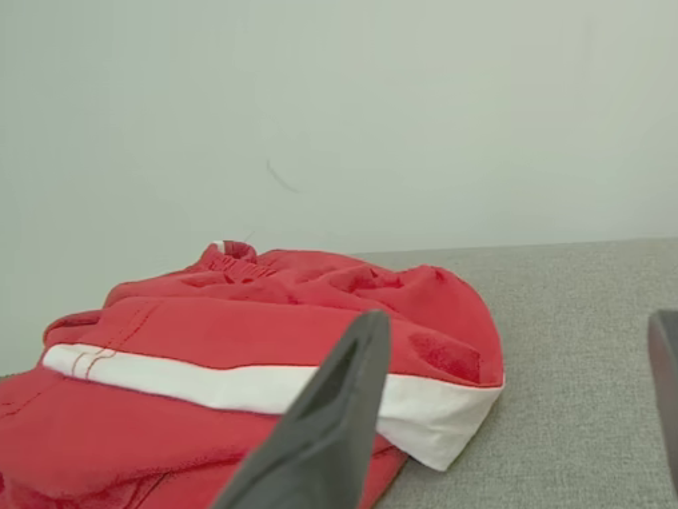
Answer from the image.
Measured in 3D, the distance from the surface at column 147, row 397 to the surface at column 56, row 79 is 49 centimetres.
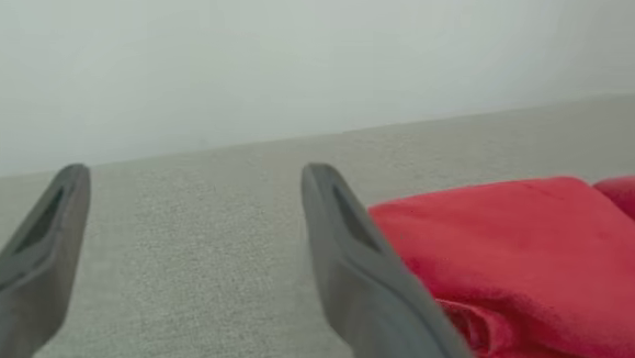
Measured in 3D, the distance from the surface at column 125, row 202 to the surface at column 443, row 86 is 44 centimetres.
